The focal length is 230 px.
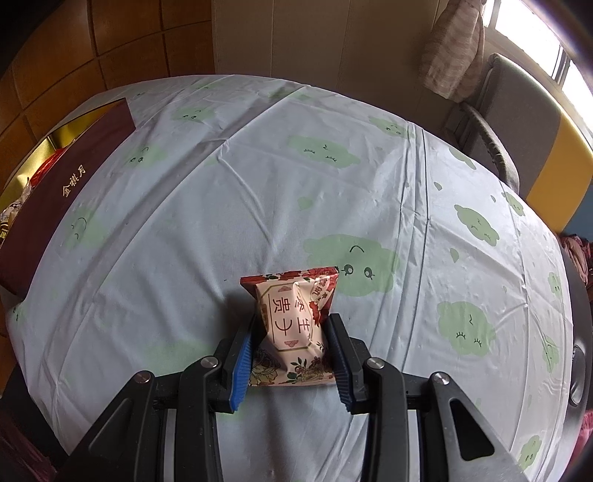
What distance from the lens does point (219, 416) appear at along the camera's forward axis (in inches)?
3.68

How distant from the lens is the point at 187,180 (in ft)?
0.555

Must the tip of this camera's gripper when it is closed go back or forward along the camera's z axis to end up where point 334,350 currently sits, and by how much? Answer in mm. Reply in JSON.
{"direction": "back", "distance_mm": 36}

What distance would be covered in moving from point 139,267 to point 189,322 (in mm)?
55

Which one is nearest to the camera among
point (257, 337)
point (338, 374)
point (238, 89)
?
point (338, 374)

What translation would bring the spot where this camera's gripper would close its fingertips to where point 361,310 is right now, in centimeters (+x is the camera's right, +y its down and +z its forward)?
(4.1, -0.6, 0.2)

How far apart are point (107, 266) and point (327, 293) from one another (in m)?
0.154

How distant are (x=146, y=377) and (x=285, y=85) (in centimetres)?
41.3

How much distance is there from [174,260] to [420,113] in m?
1.250

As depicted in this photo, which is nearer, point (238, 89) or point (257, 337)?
point (257, 337)

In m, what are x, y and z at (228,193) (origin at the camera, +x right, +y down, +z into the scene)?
(-0.048, -0.050, 0.164)

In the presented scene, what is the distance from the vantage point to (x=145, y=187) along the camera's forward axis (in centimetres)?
16.7

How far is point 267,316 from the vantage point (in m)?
0.099

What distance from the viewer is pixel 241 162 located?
0.183m

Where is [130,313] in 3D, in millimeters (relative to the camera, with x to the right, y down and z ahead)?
(-100, 34, 113)

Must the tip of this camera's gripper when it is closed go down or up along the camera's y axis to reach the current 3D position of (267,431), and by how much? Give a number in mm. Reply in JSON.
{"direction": "down", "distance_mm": 52}

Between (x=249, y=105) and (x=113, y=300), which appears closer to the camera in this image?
(x=113, y=300)

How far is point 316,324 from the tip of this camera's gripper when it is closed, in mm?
27

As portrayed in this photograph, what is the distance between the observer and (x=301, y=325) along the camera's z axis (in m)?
0.098

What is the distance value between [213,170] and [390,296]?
16.9cm

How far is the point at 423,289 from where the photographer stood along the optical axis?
0.142 m

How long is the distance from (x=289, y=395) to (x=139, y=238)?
0.469 feet

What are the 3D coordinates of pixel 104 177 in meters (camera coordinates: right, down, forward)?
(-0.203, -0.089, 0.174)

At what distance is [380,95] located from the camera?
2.858 ft

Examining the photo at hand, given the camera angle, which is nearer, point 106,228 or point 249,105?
point 106,228

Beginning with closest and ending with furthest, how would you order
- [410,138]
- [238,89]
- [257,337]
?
[257,337] → [410,138] → [238,89]

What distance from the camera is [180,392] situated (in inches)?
2.29
